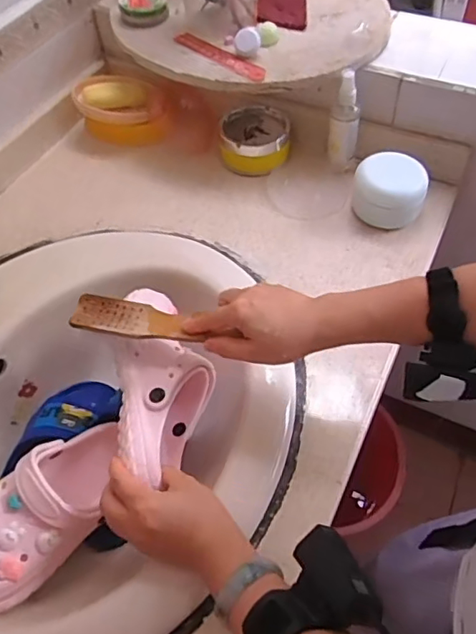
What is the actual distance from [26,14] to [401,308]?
0.648 metres

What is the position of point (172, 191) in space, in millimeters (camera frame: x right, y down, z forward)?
(-91, -175, 753)

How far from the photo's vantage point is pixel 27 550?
1.610 feet

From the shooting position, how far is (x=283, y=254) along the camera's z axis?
685 millimetres

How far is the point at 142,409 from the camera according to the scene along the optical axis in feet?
1.695

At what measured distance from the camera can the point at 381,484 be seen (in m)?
0.977

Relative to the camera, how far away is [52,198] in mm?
775

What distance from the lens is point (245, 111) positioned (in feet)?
2.579

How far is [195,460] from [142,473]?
5.71 inches

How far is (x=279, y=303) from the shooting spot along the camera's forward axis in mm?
463

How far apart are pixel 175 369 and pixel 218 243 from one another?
221 millimetres

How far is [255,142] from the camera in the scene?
746mm

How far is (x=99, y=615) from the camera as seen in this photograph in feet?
1.511

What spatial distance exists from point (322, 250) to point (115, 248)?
0.262 metres

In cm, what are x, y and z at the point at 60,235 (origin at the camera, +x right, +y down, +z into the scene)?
(-23.8, -11.0, 73.6)

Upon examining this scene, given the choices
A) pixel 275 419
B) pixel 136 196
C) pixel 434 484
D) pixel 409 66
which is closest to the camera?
pixel 275 419

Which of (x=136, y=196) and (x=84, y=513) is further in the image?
(x=136, y=196)

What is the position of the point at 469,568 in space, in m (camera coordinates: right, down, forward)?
(0.208, 0.226, 0.498)

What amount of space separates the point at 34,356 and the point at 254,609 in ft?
1.323

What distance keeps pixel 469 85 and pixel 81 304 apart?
52.8 centimetres

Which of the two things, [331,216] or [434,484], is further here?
[434,484]

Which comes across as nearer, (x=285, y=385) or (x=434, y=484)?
(x=285, y=385)

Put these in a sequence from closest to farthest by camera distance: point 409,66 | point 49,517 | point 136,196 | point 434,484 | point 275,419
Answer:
point 49,517, point 275,419, point 409,66, point 136,196, point 434,484
